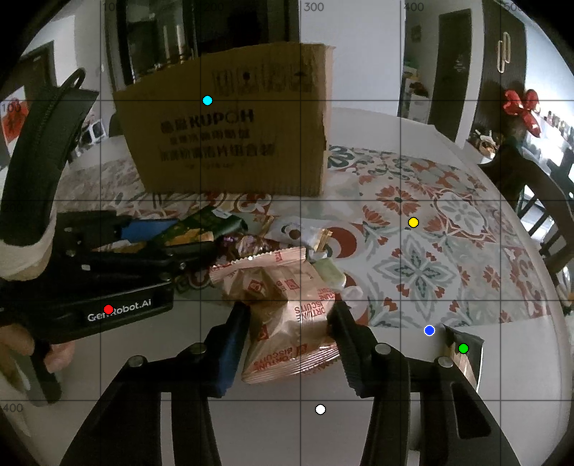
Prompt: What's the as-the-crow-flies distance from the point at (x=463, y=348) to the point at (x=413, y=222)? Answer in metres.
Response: ~0.133m

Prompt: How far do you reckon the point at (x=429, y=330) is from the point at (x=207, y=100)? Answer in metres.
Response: ~0.252m

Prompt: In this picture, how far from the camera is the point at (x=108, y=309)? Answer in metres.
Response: ~0.064m

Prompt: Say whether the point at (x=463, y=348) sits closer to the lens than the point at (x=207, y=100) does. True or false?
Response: true

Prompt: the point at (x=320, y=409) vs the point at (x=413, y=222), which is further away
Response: the point at (x=413, y=222)

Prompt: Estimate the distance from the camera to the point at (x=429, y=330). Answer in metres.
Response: ~0.124m

